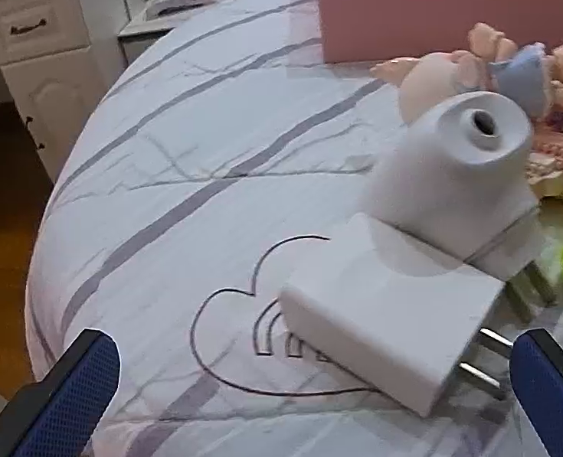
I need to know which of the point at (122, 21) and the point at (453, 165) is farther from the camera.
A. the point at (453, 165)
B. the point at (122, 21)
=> B.
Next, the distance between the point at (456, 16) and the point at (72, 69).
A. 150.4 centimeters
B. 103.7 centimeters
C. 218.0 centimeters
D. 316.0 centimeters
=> B.
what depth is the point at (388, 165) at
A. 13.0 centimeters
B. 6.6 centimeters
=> A.
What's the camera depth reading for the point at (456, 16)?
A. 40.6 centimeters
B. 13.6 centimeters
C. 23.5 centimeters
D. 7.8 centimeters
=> C.
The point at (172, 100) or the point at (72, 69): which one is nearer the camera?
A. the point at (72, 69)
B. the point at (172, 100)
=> B.
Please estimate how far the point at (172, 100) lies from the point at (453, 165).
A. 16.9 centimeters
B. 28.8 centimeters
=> A.
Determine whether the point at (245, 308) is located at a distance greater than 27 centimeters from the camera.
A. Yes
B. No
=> B.
